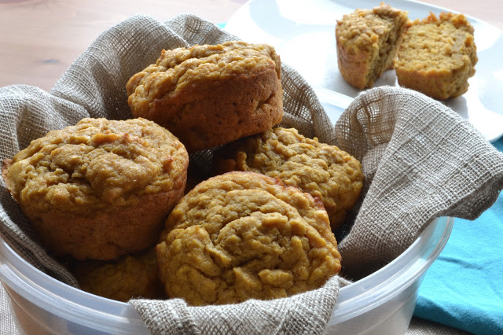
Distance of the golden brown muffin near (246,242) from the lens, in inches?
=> 13.0
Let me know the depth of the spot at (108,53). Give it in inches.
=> 17.3
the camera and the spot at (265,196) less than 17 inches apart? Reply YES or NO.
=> YES
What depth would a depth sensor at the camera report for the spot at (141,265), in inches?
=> 13.9
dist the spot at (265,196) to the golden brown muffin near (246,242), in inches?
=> 1.0
